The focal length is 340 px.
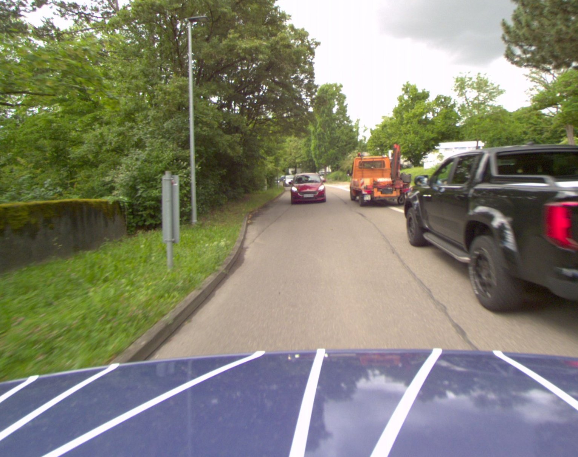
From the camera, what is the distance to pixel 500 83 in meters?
34.7

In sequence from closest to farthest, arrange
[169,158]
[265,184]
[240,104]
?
[169,158] → [240,104] → [265,184]

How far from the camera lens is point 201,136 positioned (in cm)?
1028

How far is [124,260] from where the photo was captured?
6.56 meters

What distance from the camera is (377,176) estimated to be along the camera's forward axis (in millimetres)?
16393

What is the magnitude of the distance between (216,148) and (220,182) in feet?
11.6

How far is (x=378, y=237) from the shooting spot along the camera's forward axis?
805cm

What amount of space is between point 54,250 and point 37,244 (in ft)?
1.11

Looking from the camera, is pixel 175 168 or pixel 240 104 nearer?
pixel 175 168

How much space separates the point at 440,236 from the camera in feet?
16.9

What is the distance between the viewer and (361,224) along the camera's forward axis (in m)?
10.1

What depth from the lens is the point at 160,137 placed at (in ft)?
35.9

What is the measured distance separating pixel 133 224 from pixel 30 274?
405 centimetres

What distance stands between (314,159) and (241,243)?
180 feet

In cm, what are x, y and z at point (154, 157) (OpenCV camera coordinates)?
(-368, -198, 977)

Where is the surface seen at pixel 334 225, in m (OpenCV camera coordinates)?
(1.46, -0.10, 10.80)

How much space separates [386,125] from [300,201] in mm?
31283

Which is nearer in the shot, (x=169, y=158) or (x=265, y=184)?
(x=169, y=158)

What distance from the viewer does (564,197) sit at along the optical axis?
2505 mm

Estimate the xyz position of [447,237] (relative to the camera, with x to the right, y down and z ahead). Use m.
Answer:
(2.34, 0.13, 4.94)

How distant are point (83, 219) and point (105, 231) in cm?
116

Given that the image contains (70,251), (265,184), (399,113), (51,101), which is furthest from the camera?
(399,113)

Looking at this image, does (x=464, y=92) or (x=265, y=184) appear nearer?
(x=265, y=184)
